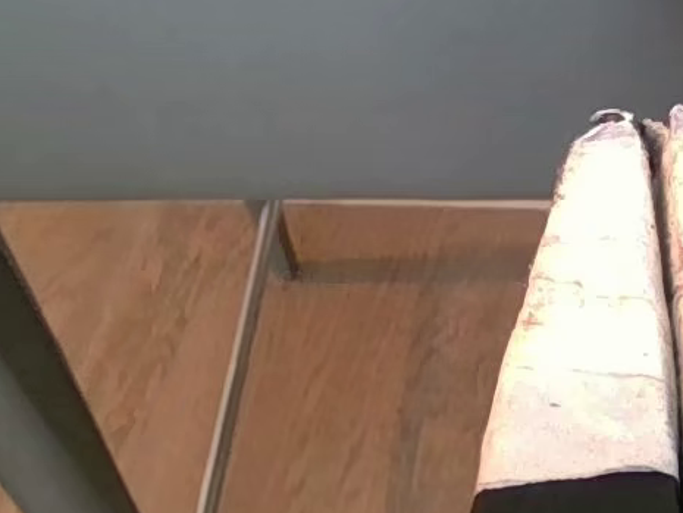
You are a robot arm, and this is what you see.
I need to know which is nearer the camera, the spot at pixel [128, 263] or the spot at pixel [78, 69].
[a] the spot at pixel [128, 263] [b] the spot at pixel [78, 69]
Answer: b
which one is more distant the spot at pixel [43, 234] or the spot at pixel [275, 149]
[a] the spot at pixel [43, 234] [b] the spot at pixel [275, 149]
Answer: a
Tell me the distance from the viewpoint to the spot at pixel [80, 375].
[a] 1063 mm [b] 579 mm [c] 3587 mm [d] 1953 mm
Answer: a
